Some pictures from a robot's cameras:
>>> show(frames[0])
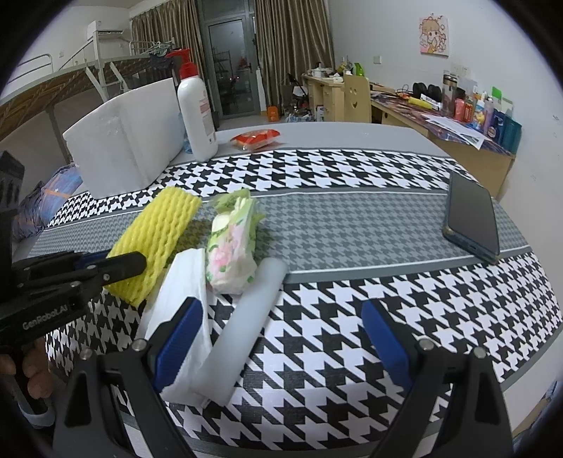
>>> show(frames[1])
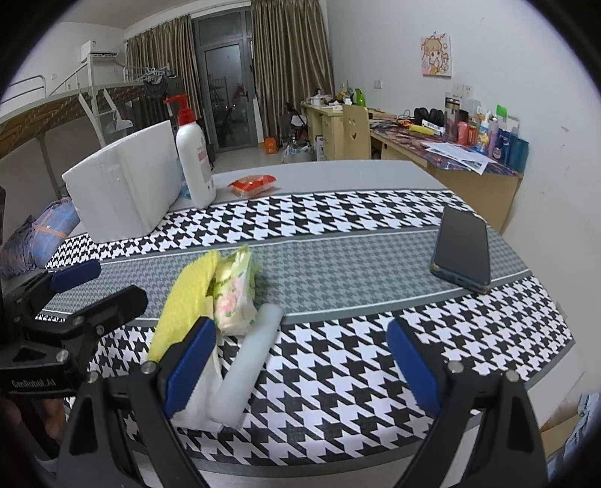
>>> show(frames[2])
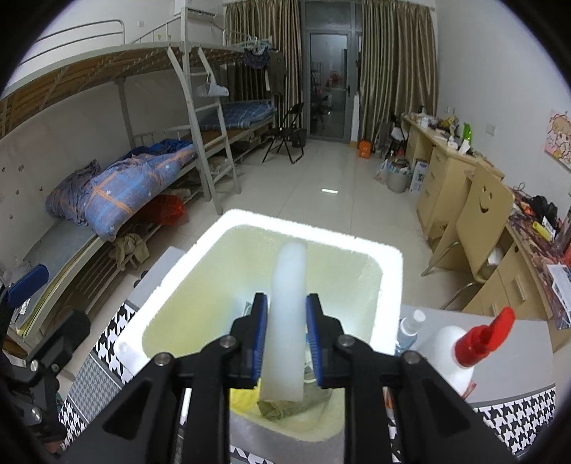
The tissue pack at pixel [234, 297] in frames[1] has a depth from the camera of 7 in.
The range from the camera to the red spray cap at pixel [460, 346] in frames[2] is 4 in.
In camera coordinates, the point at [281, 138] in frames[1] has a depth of 125 in.
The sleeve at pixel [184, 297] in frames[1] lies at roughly 7 in from the camera.
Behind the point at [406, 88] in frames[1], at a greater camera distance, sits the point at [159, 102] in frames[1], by 54 in.
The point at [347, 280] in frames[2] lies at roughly 8 in from the camera.
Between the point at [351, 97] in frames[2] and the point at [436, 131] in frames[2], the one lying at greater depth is the point at [351, 97] in frames[2].
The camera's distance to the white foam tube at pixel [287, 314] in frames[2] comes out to 5 in.
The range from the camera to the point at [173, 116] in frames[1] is 101 in.
